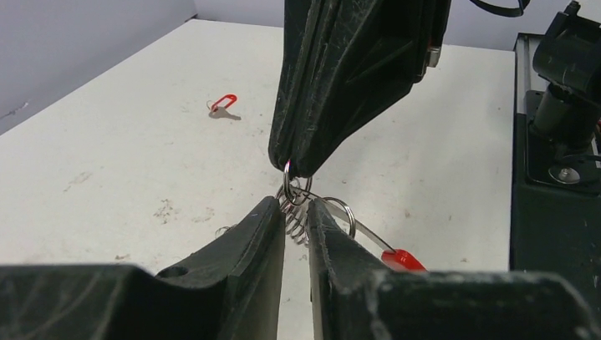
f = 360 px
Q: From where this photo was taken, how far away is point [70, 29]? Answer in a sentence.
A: It's roughly 25.8 inches from the lens.
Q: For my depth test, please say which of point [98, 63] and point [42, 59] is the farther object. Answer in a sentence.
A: It's point [98, 63].
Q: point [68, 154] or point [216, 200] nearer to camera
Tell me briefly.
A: Point [216, 200], it seems.
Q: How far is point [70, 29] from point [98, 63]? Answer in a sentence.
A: That's roughly 3.2 inches.
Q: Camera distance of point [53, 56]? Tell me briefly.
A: Estimated at 25.2 inches.
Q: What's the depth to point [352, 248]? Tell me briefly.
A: Roughly 3.5 inches.
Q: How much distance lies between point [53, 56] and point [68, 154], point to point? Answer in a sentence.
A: It comes to 10.0 inches.
